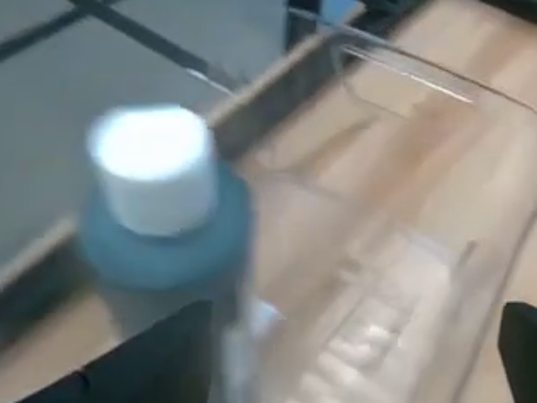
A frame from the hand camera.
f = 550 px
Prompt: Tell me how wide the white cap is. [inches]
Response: 1.1 inches

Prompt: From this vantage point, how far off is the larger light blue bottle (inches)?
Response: 5.6 inches

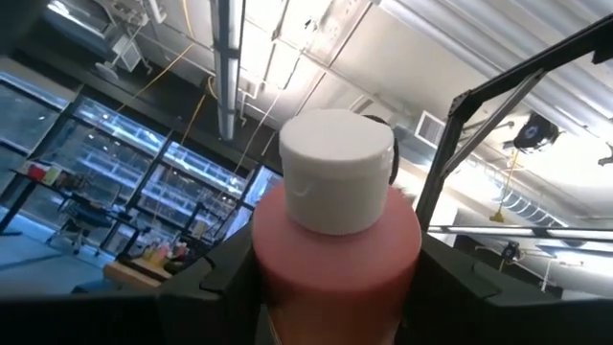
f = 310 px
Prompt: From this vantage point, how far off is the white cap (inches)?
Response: 2.7 inches

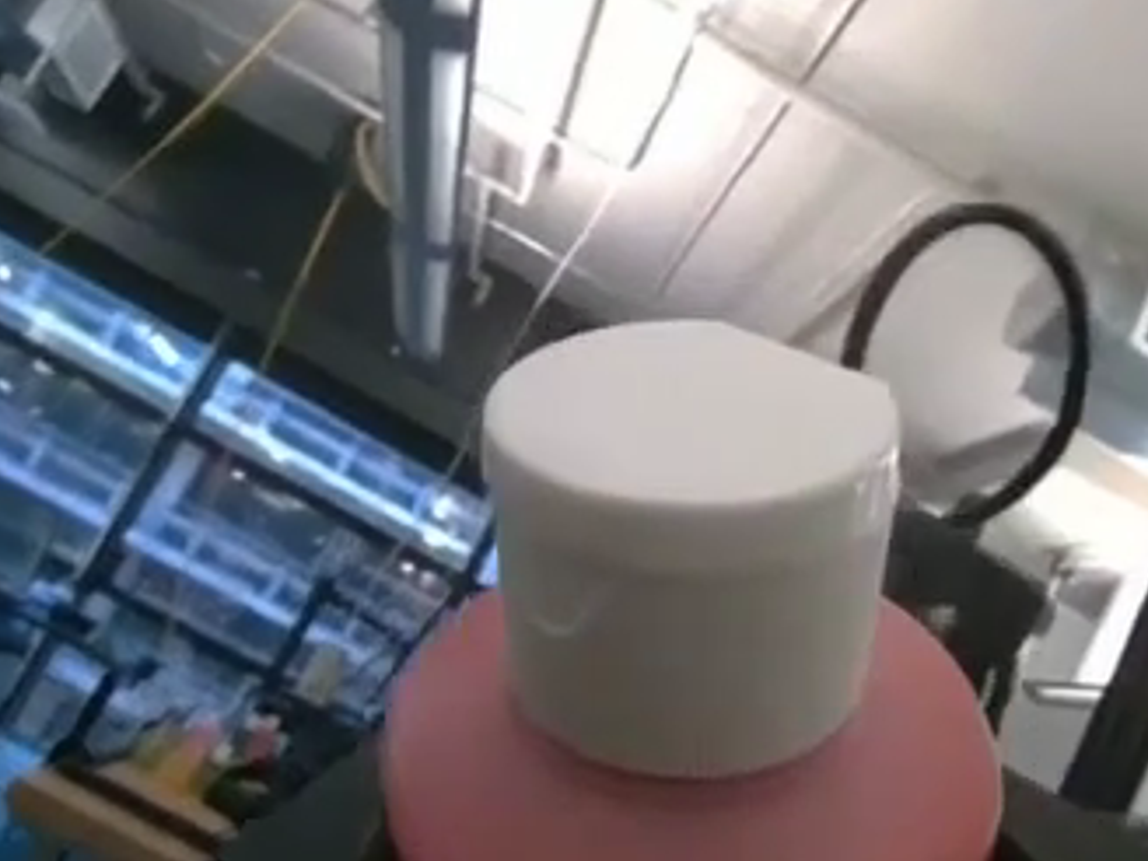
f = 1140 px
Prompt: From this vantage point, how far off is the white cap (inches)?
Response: 2.7 inches

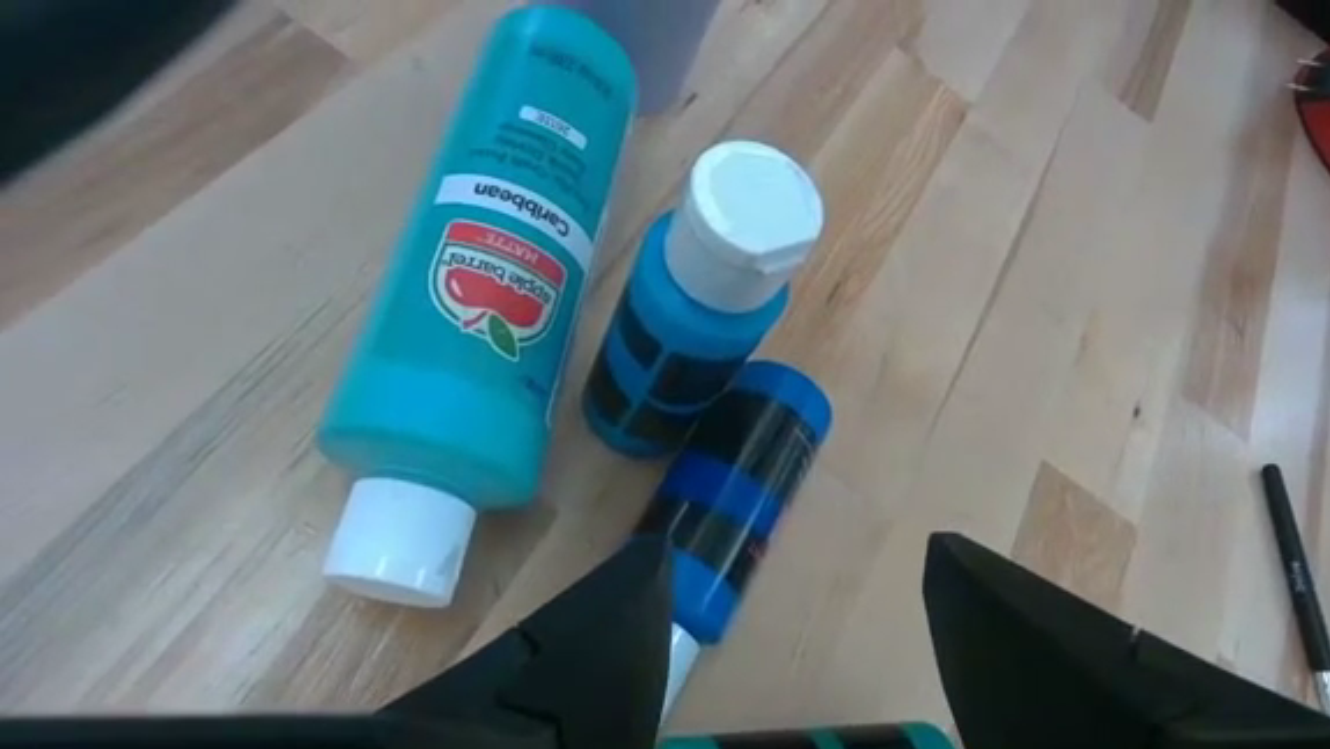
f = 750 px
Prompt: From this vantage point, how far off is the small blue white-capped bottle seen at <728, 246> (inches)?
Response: 5.4 inches

